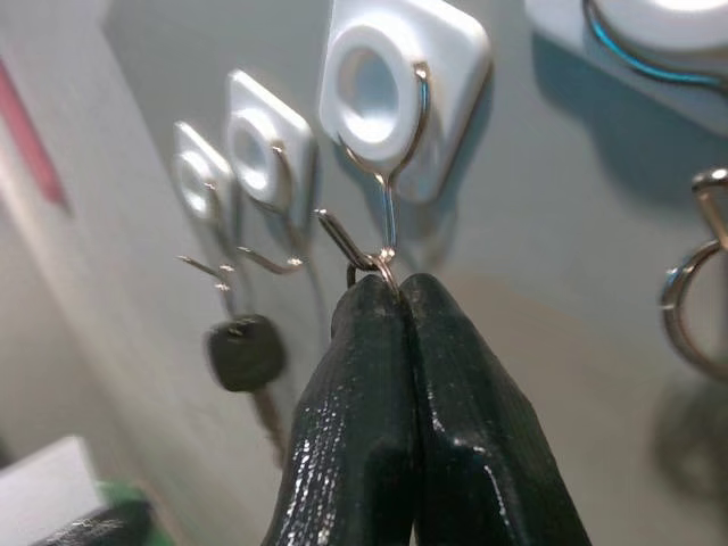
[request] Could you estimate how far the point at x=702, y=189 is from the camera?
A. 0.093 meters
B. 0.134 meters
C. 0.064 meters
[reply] C
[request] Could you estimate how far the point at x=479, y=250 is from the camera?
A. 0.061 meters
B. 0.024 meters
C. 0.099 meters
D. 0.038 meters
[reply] C
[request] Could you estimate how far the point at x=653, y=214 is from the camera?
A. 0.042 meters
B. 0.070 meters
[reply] B
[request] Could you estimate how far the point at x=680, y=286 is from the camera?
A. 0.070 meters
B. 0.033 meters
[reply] A
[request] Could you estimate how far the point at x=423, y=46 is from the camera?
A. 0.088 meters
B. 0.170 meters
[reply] A
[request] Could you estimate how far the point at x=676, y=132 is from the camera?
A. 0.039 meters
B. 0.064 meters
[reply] B
